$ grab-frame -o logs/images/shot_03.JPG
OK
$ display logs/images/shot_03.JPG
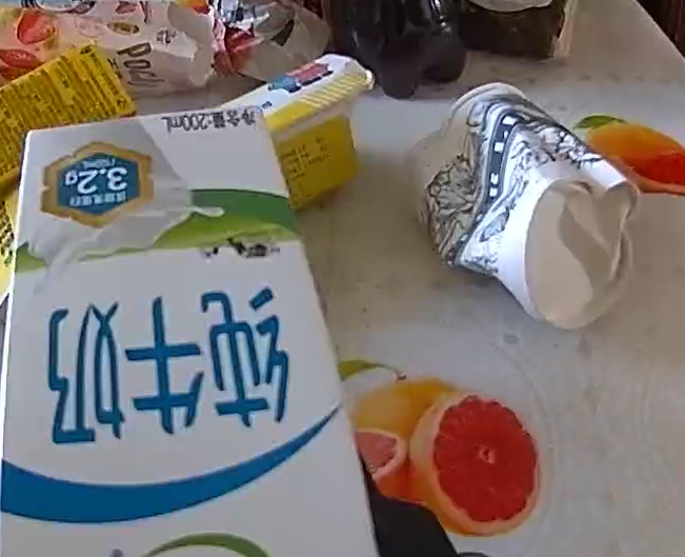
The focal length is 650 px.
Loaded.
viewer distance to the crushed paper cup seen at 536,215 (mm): 169
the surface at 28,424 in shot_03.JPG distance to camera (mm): 84
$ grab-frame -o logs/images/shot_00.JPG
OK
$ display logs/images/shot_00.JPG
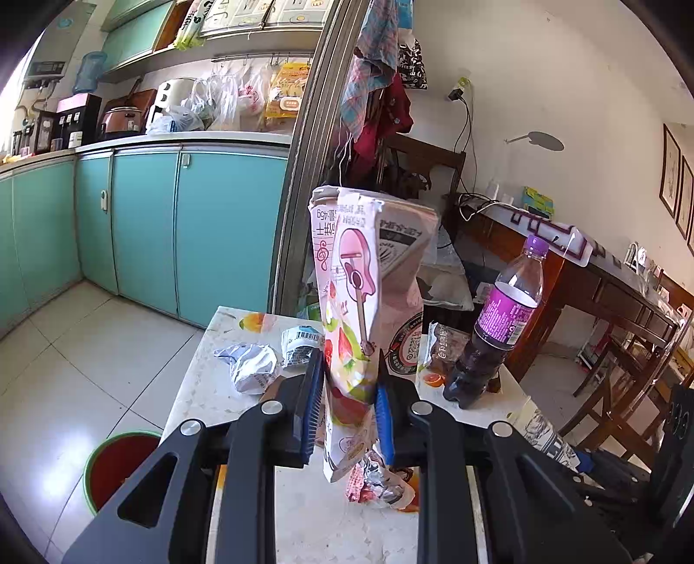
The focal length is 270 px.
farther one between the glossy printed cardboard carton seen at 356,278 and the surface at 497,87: surface at 497,87
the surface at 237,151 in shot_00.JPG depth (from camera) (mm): 665
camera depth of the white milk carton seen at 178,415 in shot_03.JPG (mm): 89
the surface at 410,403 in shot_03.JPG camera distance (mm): 186
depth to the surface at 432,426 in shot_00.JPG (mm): 68
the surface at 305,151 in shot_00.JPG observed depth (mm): 452
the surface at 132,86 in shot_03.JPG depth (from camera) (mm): 289
